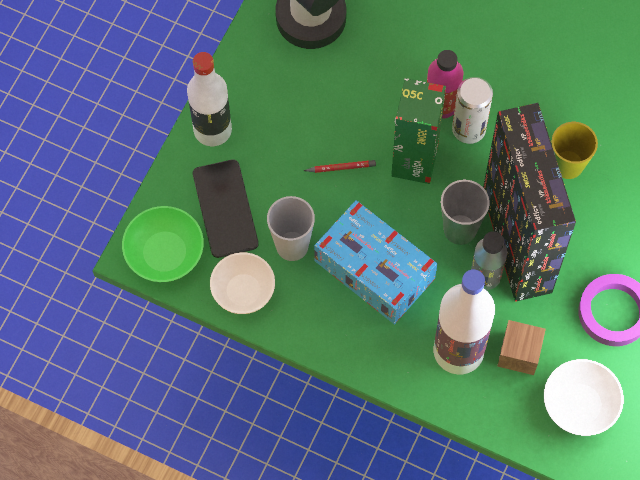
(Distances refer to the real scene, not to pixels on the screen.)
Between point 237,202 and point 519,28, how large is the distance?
1.773ft

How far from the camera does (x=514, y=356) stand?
103.80 inches

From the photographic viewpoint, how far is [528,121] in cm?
252.0

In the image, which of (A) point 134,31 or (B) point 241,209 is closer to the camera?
(B) point 241,209

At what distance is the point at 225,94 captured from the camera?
2702 millimetres

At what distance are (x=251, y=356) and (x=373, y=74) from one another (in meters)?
0.732

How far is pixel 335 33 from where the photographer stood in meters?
2.866

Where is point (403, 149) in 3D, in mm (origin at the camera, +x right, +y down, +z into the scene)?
(125, -135, 2701)

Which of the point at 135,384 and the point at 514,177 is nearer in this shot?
the point at 514,177

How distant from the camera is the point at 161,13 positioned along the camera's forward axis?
3.647 meters

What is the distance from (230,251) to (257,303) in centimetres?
9.4

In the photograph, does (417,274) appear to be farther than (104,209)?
No

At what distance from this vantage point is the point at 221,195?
2785mm

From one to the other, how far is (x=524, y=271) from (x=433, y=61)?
370 millimetres

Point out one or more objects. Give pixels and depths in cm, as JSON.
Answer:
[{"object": "phone", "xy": [225, 208], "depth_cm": 277.7}, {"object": "cube", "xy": [521, 347], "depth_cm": 264.2}]

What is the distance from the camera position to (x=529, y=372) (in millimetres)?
2677

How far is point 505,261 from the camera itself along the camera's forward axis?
2.669 metres

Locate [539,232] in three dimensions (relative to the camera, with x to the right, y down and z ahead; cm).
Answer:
(30.0, -1.0, 247.0)
